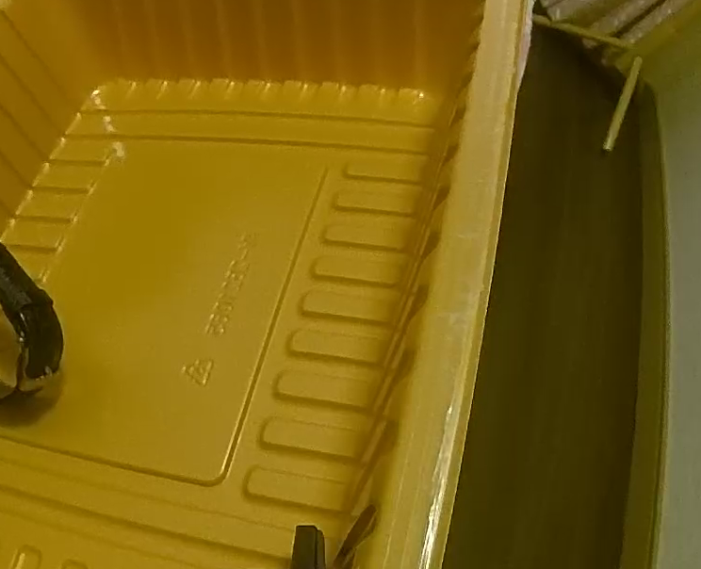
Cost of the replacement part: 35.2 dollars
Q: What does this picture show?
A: It shows a close view down into a ridged plastic tray, with a dark curved object at the left edge and a dark gap on the right.
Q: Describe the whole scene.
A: A mostly empty plastic tray with ridged sides and raised bars on its base fills much of the view, and the whole picture has a yellowish tint. A dark, curved object shows at the left edge, and a small dark tip pokes in at the bottom. To the right of the tray is a dark area beside a pale surface, with a thin stick-like piece near the top.
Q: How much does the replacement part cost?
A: 35.2 dollars
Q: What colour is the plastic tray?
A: The tray is yellow.
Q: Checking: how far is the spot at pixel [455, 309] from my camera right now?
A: 15.7 centimeters
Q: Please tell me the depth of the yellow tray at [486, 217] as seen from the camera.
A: 16.9 centimeters
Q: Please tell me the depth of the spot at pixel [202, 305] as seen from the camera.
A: 25.8 centimeters
